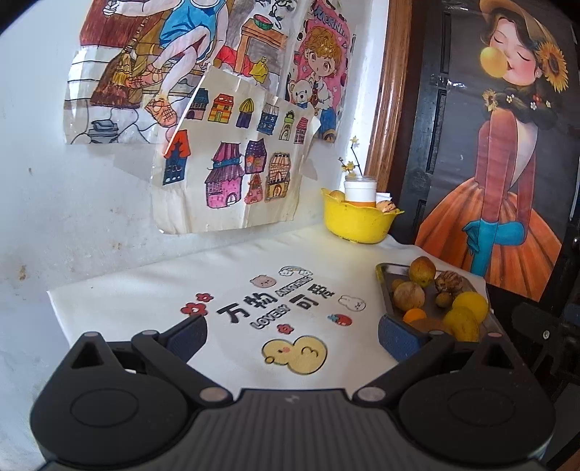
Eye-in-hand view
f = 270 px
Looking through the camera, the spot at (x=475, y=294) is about 12.8 in away.
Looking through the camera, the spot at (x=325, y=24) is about 18.1 in away.
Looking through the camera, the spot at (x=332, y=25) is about 18.9 in away.
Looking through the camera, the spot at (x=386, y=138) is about 26.5 in away.
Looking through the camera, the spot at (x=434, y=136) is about 30.6 in away.
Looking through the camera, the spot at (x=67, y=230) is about 9.4 in away.
